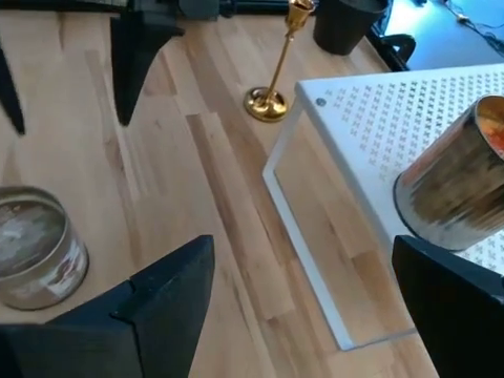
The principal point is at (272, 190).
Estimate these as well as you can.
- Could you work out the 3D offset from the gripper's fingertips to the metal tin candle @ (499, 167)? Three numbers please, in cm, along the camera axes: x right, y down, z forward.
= 11.3, -3.0, 8.1
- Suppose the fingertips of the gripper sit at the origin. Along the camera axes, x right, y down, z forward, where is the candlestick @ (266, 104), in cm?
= -2.9, -14.0, 38.3
